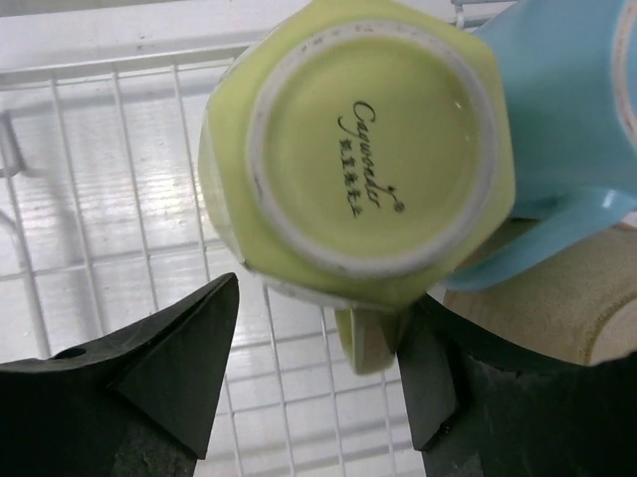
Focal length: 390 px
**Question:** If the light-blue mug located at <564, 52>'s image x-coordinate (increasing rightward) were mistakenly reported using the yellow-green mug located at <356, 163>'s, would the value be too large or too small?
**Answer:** Too small.

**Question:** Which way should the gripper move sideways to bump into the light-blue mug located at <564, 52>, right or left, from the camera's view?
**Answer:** Right.

